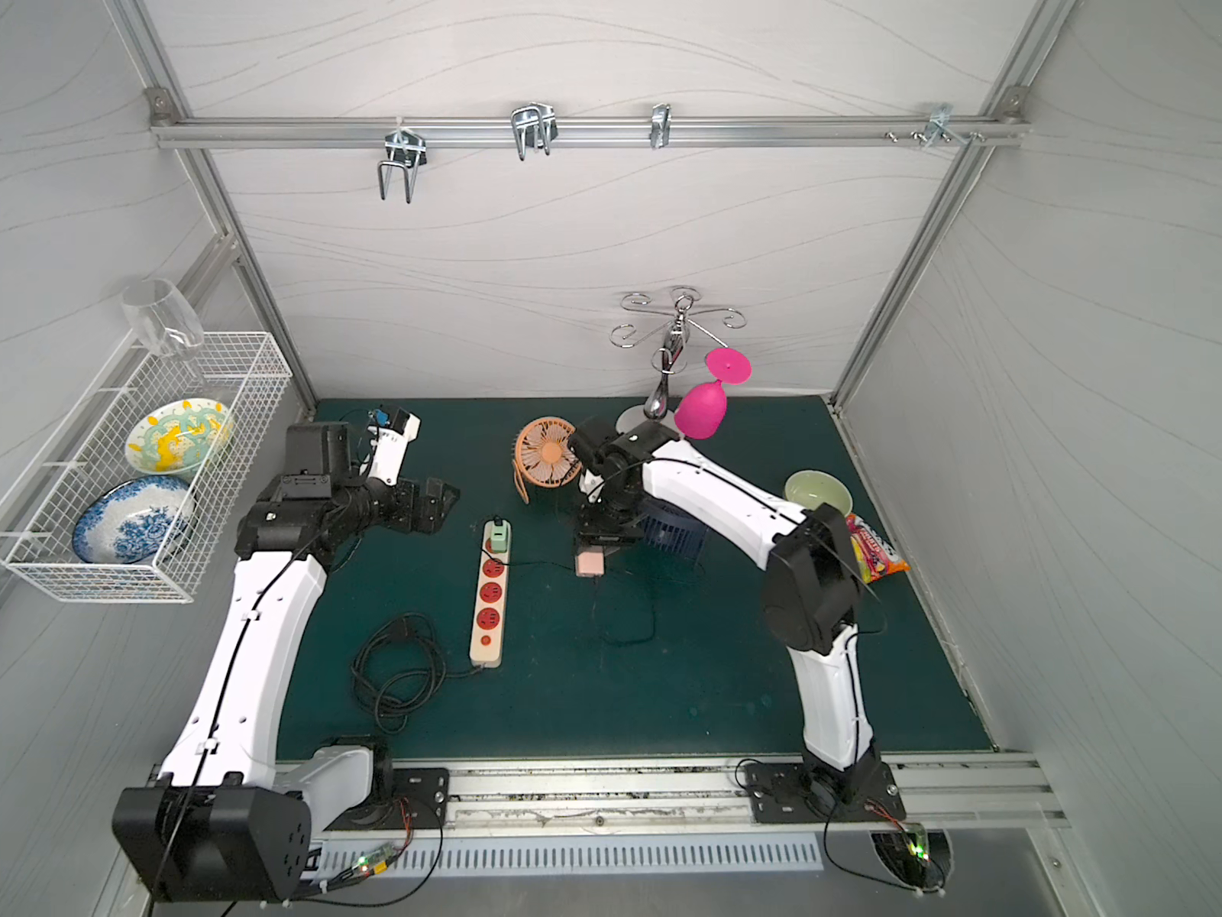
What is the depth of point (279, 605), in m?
0.463
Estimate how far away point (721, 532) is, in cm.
61.0
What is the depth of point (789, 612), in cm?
54.2
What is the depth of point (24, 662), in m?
0.591
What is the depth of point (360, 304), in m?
1.076
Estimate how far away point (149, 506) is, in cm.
64.9
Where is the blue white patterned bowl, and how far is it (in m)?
(135, 520), 0.644 m
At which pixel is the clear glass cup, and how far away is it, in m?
(153, 305), 0.647 m
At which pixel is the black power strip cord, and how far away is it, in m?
(418, 669), 0.840 m
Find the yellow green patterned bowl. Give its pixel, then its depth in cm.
(181, 438), 72.4 cm
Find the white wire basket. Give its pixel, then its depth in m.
(137, 493), 0.642 m
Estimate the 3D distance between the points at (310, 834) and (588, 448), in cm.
50.0
